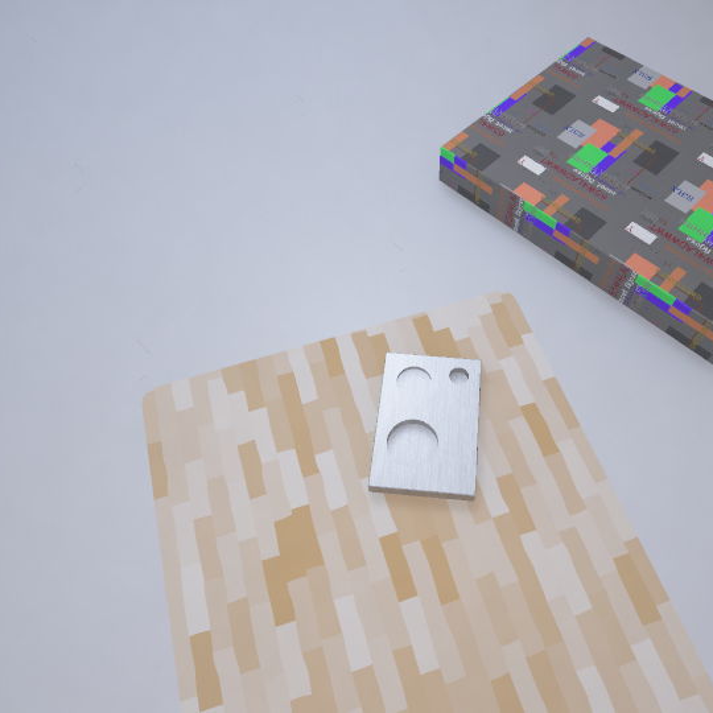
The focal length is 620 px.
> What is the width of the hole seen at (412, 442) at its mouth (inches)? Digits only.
1.2
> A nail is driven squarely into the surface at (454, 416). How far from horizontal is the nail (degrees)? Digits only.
90
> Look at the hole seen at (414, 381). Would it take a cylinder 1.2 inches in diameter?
nope
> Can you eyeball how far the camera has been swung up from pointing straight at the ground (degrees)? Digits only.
31
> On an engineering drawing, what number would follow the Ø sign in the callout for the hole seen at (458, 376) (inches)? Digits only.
0.5
